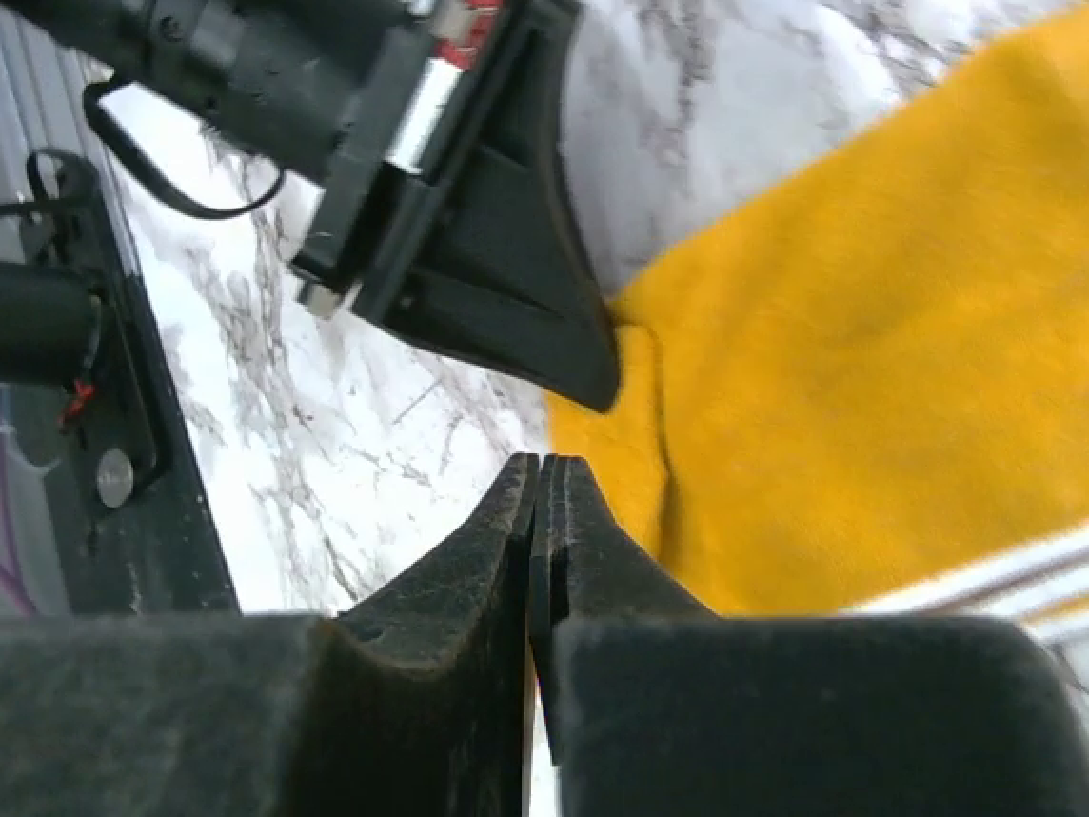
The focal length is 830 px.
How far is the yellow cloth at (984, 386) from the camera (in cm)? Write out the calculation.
Actual size ≈ 11.5 cm
Edge pixels: (906, 108), (1028, 542)
Apparent size = √((1028 − 906)² + (542 − 108)²) = 451 px
Distance = focal length × actual size / apparent size = 830 × 11.5 / 451 = 21.2 cm
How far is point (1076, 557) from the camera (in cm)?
19.8
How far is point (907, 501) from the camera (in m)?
0.218
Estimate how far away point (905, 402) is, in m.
0.217
